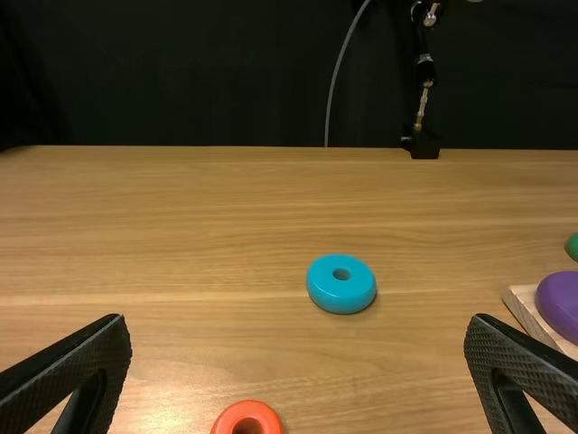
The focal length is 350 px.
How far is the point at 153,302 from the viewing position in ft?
0.986

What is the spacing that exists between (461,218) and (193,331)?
1.115 feet

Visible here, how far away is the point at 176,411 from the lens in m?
0.223

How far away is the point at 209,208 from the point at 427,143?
0.371m

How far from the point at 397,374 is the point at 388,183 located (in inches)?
12.15

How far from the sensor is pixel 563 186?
522 mm

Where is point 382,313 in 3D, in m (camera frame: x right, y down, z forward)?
(0.077, 0.083, 0.300)

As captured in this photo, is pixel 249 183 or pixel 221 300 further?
pixel 249 183

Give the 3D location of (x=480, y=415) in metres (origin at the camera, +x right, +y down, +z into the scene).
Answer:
(0.123, 0.130, 0.227)

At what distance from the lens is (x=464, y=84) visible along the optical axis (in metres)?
0.676

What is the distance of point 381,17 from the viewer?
22.93 inches

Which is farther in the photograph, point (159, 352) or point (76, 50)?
point (76, 50)

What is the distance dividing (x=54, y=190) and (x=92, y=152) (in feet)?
0.432

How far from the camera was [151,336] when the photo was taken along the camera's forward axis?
271 mm

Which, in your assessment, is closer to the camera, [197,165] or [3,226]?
[3,226]

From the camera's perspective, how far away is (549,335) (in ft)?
0.862

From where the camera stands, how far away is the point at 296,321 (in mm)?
290
